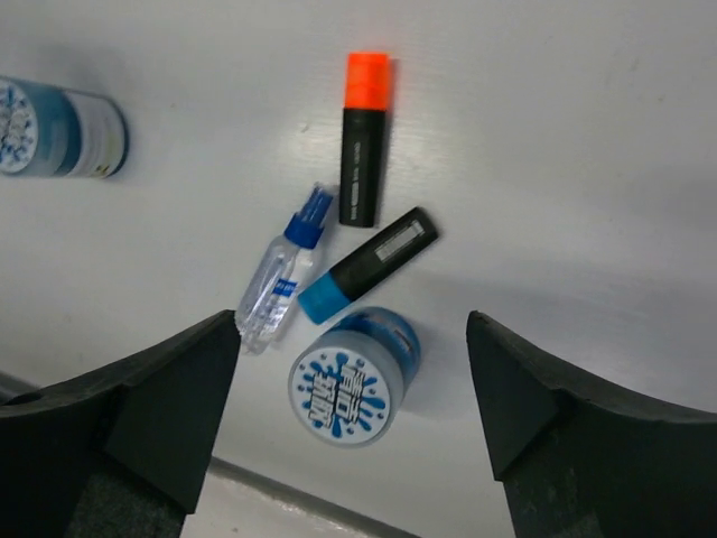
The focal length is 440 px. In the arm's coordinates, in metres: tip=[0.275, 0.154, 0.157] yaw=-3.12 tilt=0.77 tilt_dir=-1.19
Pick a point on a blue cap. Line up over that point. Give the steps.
Blue cap: pixel (322, 299)
Spot straight below the gripper: (433, 262)
Gap right in the image ≈ -0.070 m
Gap up in the image ≈ -0.028 m
Image right, in the arm's axes = (cos(yaw), sin(yaw)) = (cos(-3.12), sin(-3.12)) = (-1.000, -0.022)
Image up, in the arm's axes = (-sin(yaw), cos(yaw)) = (0.022, -1.000)
Move = gap right · image right + gap up · image up = -0.070 · (-1.000, -0.022) + (-0.028) · (0.022, -1.000) = (0.069, 0.030) m
New position = tip + move = (0.275, 0.154) + (0.069, 0.030) = (0.344, 0.184) m
Length of the move = √(0.069² + 0.030²) = 0.075 m
Lined up before the move (within 0.02 m)? 0.075 ≥ 0.02, so no
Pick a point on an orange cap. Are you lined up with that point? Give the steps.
Orange cap: pixel (370, 67)
Spot straight below the gripper: (433, 262)
Gap right in the image ≈ -0.036 m
Gap up in the image ≈ 0.116 m
Image right, in the arm's axes = (cos(yaw), sin(yaw)) = (cos(-3.12), sin(-3.12)) = (-1.000, -0.022)
Image up, in the arm's axes = (-sin(yaw), cos(yaw)) = (0.022, -1.000)
Move = gap right · image right + gap up · image up = -0.036 · (-1.000, -0.022) + 0.116 · (0.022, -1.000) = (0.039, -0.115) m
New position = tip + move = (0.275, 0.154) + (0.039, -0.115) = (0.314, 0.039) m
Length of the move = √(0.039² + (-0.115)²) = 0.121 m
Lined up (within 0.02 m)? 0.121 ≥ 0.02, so no
